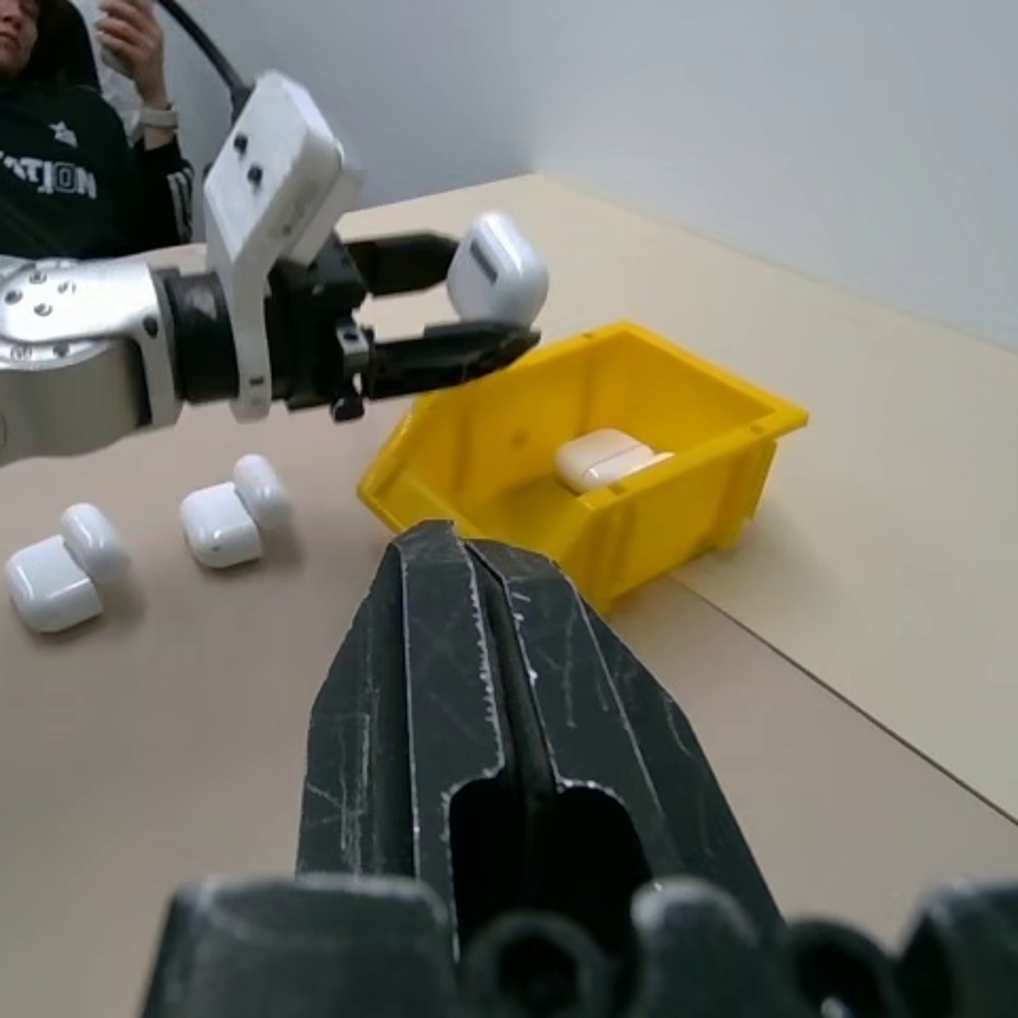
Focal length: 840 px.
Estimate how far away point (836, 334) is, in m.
0.603
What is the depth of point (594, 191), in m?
0.830
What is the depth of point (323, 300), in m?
0.297
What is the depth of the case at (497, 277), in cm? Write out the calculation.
Real span ~ 4.4 cm
Edges: (493, 321), (503, 214)
Span in pixels = sqrt((503 - 493)**2 + (321 - 214)**2) = 107 px
Distance from the camera = focal length * real span / span in pixels = 840 * 4.4 / 107 = 34.5 cm
